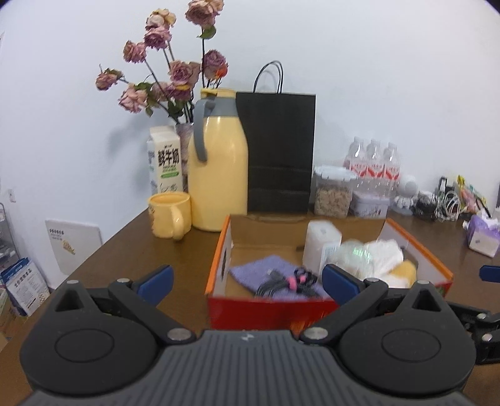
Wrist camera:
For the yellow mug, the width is 9.3cm.
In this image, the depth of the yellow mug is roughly 46.0cm.
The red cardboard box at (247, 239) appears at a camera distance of 45.1cm.
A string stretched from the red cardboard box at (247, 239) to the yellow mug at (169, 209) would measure 17.0cm.
